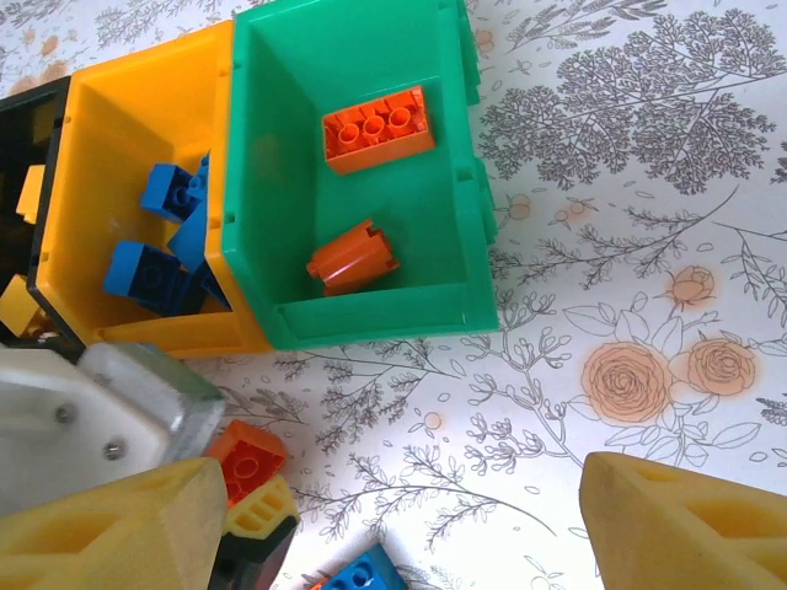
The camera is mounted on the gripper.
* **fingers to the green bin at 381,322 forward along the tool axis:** 13.9 centimetres
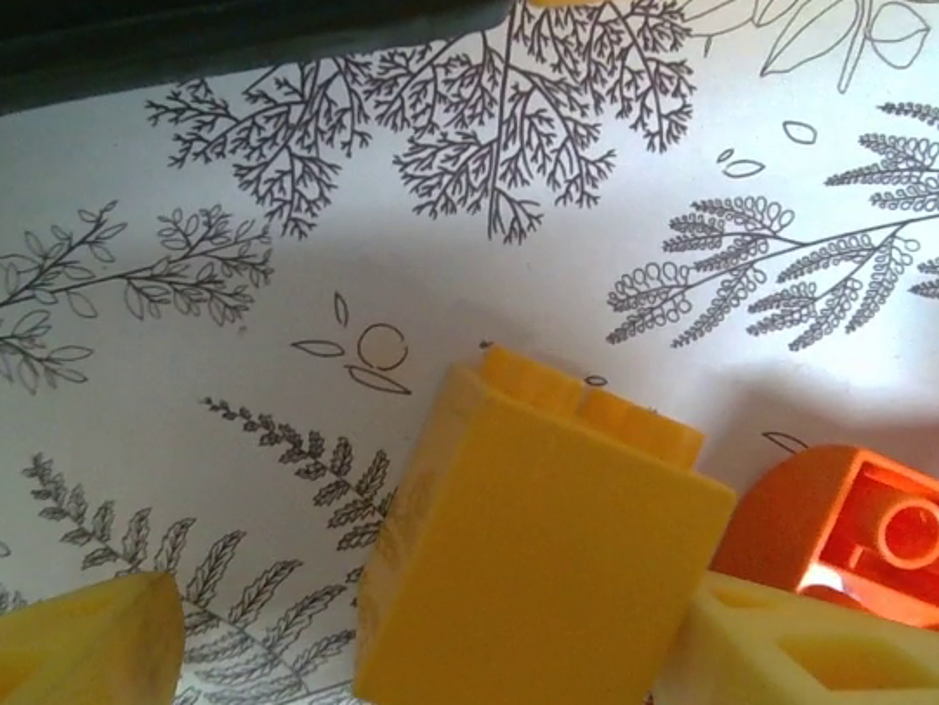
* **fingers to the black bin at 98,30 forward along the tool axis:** 0.5 centimetres
